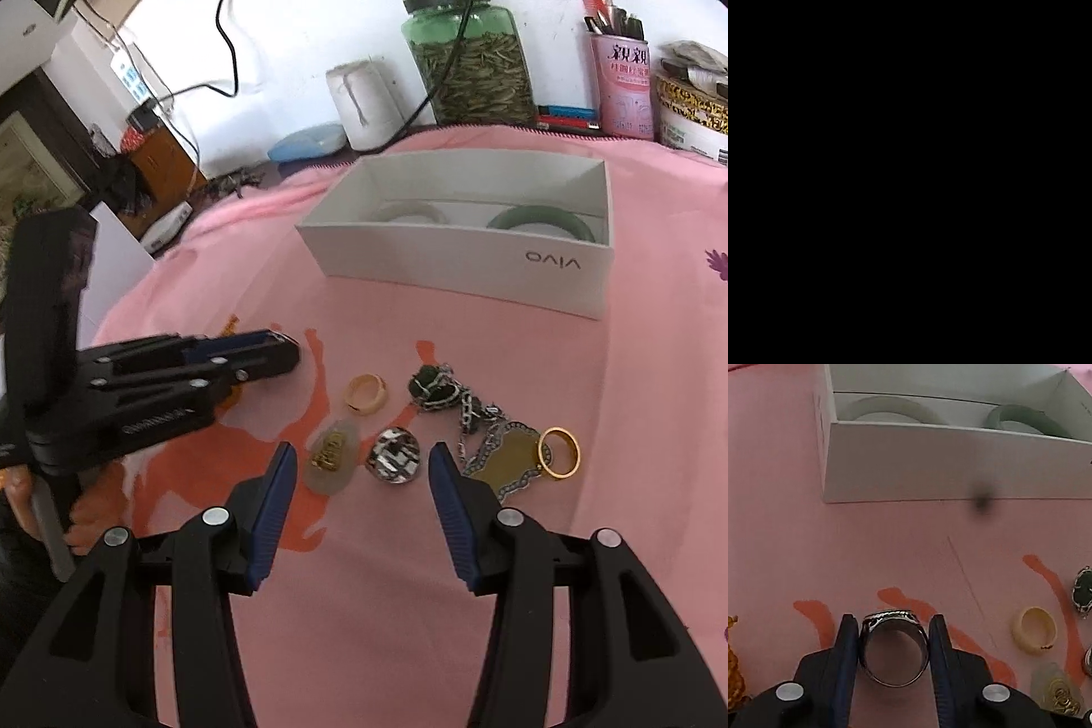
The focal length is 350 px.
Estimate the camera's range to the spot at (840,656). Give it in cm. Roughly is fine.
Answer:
9
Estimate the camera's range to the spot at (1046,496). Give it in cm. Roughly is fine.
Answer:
20
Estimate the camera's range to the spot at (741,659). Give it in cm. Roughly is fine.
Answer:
11
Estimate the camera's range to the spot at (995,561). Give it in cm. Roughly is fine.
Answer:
17
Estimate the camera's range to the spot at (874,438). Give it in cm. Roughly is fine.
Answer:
13
